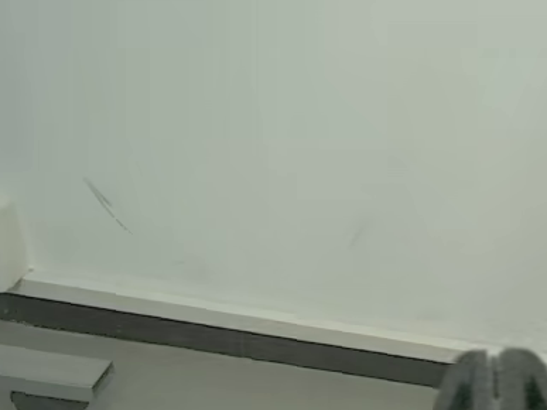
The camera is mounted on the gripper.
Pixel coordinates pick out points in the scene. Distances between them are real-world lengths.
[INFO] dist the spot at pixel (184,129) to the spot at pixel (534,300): 386 mm
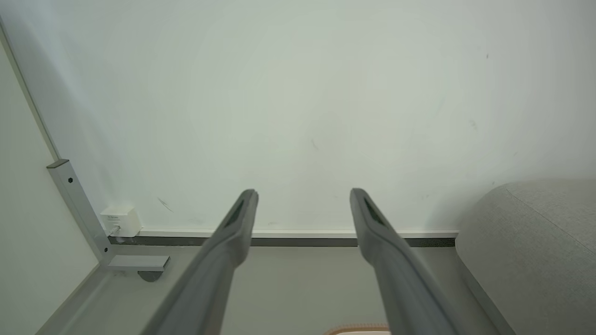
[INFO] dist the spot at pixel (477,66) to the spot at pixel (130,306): 1094 mm
